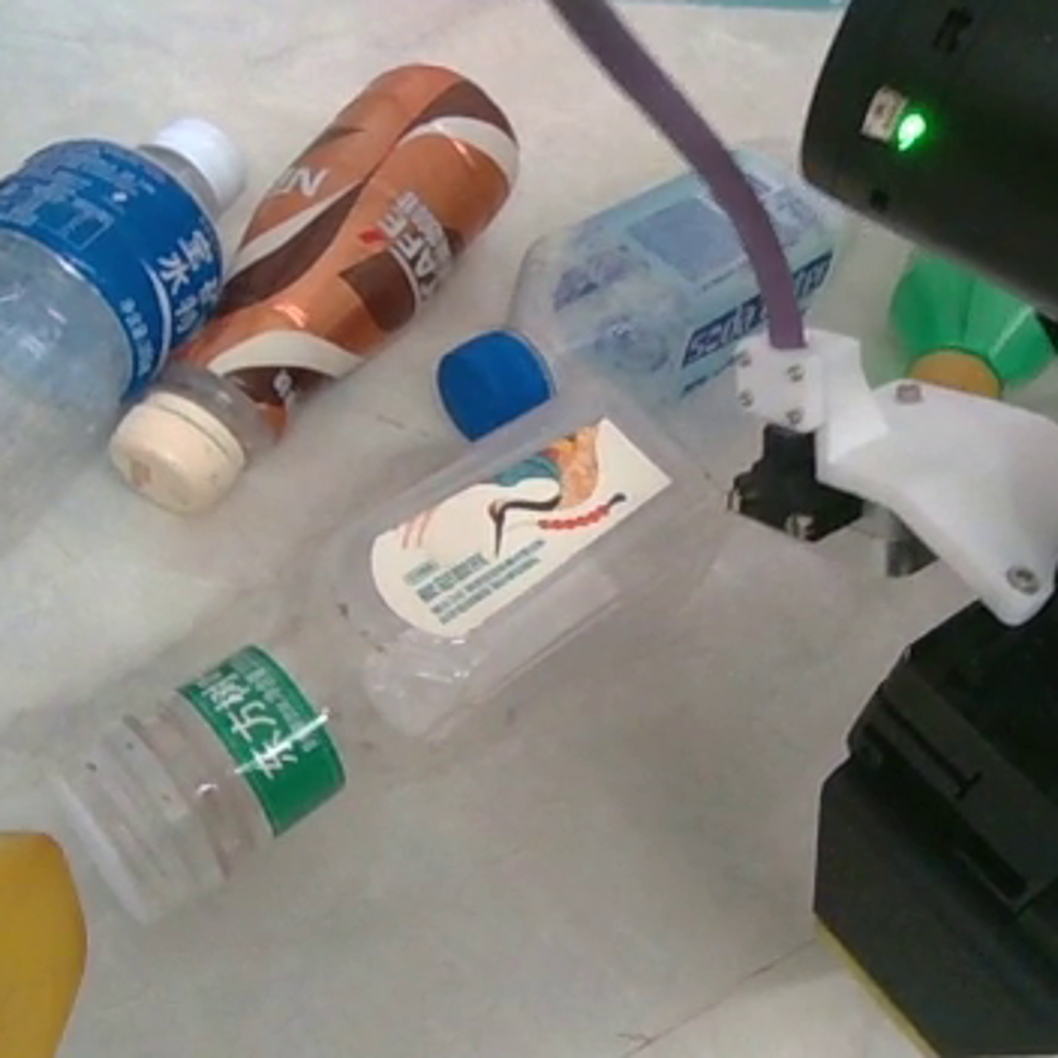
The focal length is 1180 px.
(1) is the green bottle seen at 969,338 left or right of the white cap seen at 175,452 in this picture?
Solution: right
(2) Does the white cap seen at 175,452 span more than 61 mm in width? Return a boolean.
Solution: False
